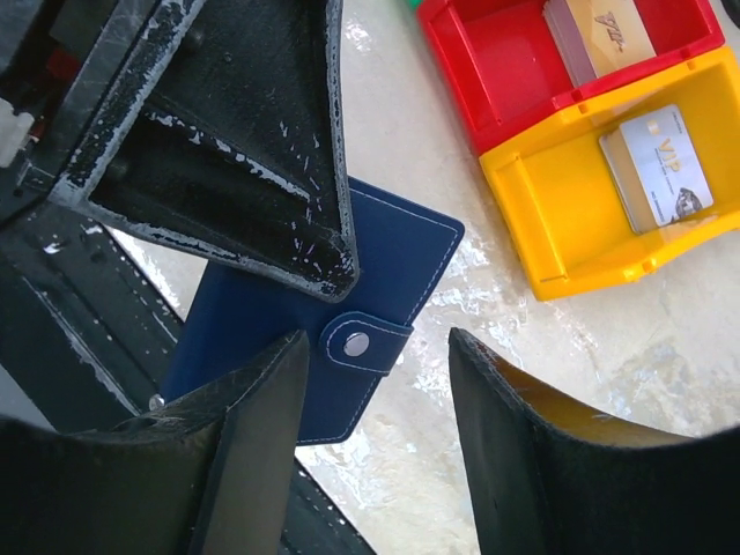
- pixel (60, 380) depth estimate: 31.7cm
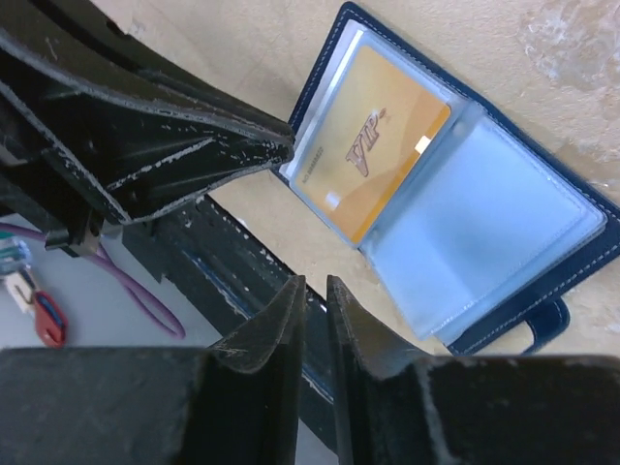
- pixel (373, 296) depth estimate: 23.2cm
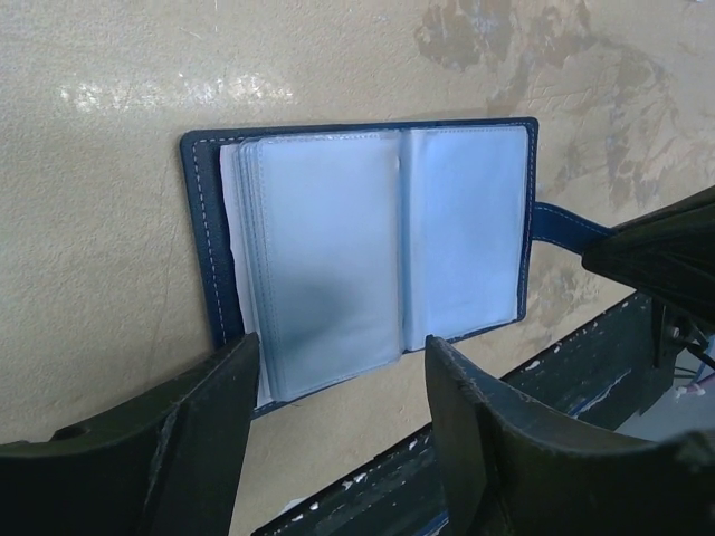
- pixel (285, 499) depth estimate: 18.7cm
